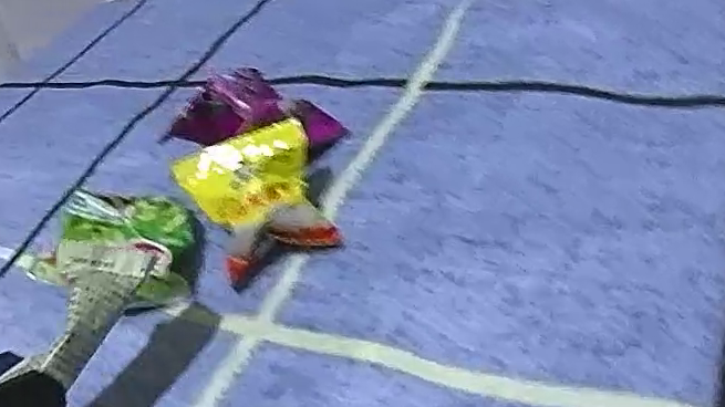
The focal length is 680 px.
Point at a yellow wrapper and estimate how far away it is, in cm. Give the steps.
Pixel: (247, 176)
Endpoints: (194, 199), (306, 156)
Size in the image = sqrt((306 - 194)**2 + (199 - 156)**2) = 120 px
Physical size ~ 4.7 cm
Distance from the camera = focal length * physical size / size in the image = 680 * 4.7 / 120 = 26.6 cm
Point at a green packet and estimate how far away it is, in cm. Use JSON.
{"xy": [130, 221], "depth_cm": 26.7}
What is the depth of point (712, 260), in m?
0.200
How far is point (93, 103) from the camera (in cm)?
43.3
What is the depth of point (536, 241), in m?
0.229
